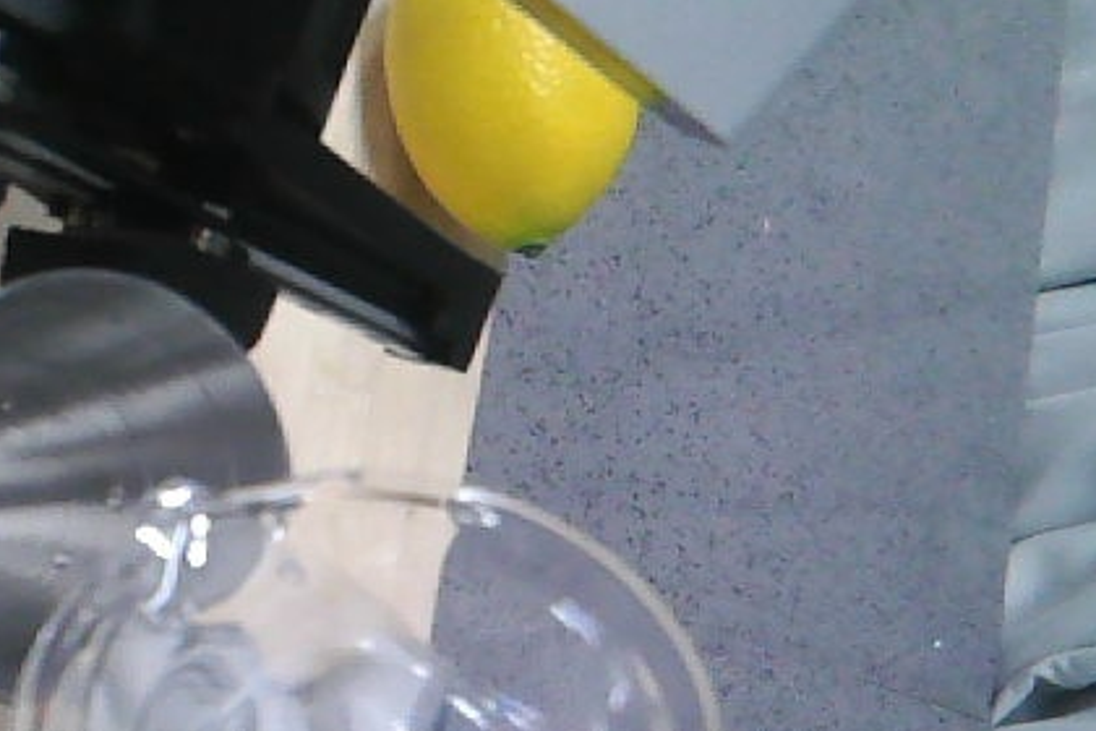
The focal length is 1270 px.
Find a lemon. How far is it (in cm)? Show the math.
Pixel: (515, 131)
Endpoints: (387, 33), (594, 197)
Apparent size = sqrt((594 - 387)^2 + (197 - 33)^2) = 264 px
True size ≈ 6.6 cm
Distance = focal length * true size / apparent size = 1270 * 6.6 / 264 = 31.8 cm
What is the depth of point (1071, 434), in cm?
56.9
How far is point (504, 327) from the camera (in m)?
0.401
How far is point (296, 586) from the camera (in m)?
0.116
